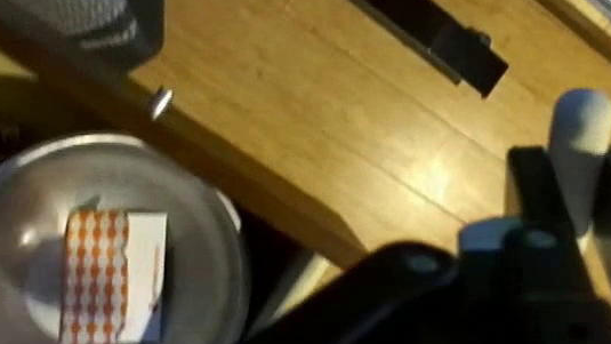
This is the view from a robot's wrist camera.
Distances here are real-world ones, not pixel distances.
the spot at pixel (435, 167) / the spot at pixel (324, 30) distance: 1.1 ft
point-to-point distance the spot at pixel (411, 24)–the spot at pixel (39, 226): 2.9 ft
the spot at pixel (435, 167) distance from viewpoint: 5.1 ft
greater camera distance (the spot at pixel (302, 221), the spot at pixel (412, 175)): The spot at pixel (412, 175)
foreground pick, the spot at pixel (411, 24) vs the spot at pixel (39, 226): The spot at pixel (39, 226)
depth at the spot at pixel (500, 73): 4.6 ft
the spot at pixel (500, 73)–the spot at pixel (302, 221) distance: 3.1 ft
